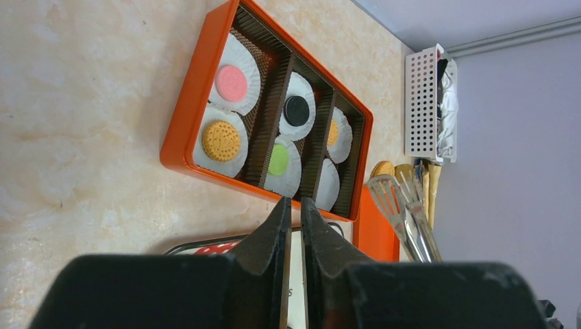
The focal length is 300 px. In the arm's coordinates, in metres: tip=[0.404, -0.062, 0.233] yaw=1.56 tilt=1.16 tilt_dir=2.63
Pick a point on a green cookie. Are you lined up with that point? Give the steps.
Green cookie: pixel (281, 157)
Where the gripper would land if it went straight down: (137, 193)
Offset right in the picture ≈ 0.187 m
Offset up in the picture ≈ 0.048 m
Picture right, in the arm's axes = (cos(yaw), sin(yaw)) = (cos(1.56), sin(1.56)) = (0.011, 1.000)
Picture up, in the arm's axes = (-sin(yaw), cos(yaw)) = (-1.000, 0.011)
Move = offset right · picture right + offset up · picture up = 0.187 · (0.011, 1.000) + 0.048 · (-1.000, 0.011) = (-0.046, 0.188) m
Target = tip + move = (0.404, -0.062) + (-0.046, 0.188) = (0.358, 0.126) m
Distance to move = √((-0.046)² + 0.188²) = 0.194 m
Lined up (within 0.02 m)? 0.194 ≥ 0.02, so no
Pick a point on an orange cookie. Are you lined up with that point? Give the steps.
Orange cookie: pixel (220, 137)
Where the gripper would land if it went straight down: (137, 193)
Offset right in the picture ≈ 0.085 m
Offset up in the picture ≈ 0.064 m
Picture right, in the arm's axes = (cos(yaw), sin(yaw)) = (cos(1.56), sin(1.56)) = (0.011, 1.000)
Picture up, in the arm's axes = (-sin(yaw), cos(yaw)) = (-1.000, 0.011)
Move = offset right · picture right + offset up · picture up = 0.085 · (0.011, 1.000) + 0.064 · (-1.000, 0.011) = (-0.063, 0.086) m
Target = tip + move = (0.404, -0.062) + (-0.063, 0.086) = (0.341, 0.024) m
Distance to move = √((-0.063)² + 0.086²) = 0.107 m
Lined up (within 0.02 m)? 0.107 ≥ 0.02, so no
